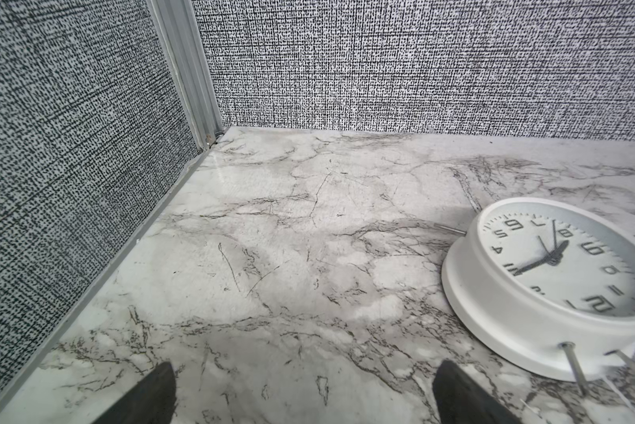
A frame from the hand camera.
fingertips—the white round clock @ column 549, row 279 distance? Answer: It measures 175mm.
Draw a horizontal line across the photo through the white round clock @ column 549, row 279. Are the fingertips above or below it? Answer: In the photo, the fingertips are below the white round clock @ column 549, row 279.
